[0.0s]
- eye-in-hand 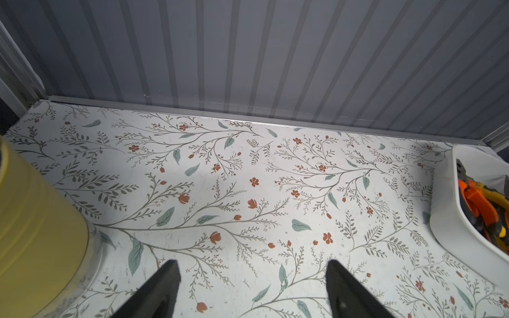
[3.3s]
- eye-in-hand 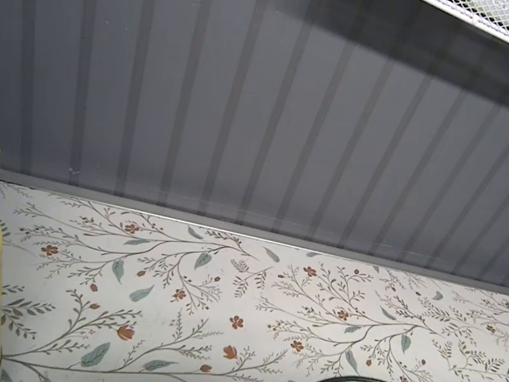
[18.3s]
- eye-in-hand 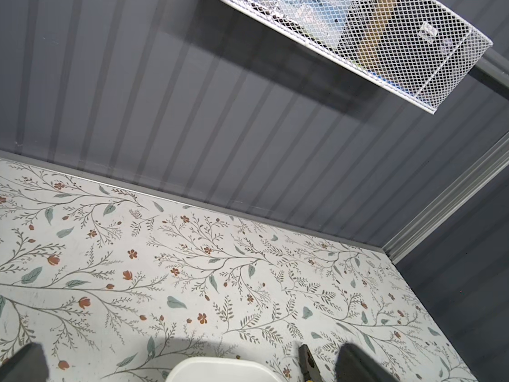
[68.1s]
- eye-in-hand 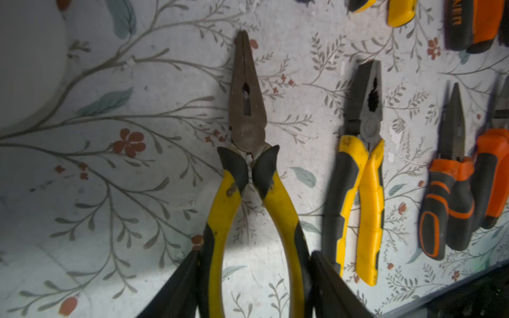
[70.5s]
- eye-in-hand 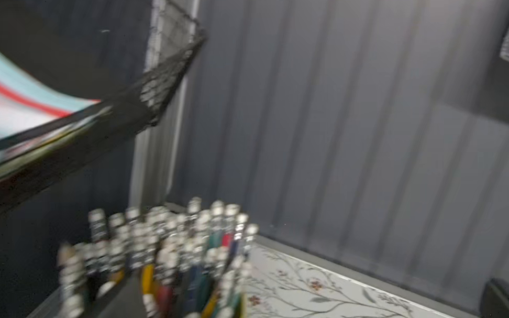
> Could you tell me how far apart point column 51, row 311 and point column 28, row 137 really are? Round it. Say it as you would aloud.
forty-two centimetres
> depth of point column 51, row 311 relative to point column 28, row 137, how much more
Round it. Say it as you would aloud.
thirty-five centimetres
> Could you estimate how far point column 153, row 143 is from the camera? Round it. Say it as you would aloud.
fifty-eight centimetres
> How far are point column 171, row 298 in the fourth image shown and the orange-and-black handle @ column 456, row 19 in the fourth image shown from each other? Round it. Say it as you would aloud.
twenty-eight centimetres
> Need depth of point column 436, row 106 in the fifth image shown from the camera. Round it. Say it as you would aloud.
forty-five centimetres
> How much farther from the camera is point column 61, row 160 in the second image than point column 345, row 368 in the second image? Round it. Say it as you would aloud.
twelve centimetres
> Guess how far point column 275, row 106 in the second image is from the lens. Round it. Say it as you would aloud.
fifty-seven centimetres
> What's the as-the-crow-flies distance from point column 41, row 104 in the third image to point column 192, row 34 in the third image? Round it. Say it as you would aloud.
twenty-eight centimetres
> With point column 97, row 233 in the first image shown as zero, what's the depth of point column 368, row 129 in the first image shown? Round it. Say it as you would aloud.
twenty-eight centimetres
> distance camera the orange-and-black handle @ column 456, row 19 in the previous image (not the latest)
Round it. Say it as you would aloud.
fifteen centimetres
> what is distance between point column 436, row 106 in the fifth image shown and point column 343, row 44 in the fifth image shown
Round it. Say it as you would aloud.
fifteen centimetres
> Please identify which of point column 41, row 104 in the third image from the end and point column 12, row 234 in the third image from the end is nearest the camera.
point column 12, row 234 in the third image from the end
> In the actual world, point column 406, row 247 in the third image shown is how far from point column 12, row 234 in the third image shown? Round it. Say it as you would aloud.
ninety-seven centimetres
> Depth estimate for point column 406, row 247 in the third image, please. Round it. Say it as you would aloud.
ninety-seven centimetres
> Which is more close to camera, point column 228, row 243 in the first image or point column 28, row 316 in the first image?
point column 28, row 316 in the first image
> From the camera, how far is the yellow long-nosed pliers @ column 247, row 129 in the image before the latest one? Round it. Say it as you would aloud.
nine centimetres
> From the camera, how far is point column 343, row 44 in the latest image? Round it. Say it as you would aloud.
forty-six centimetres
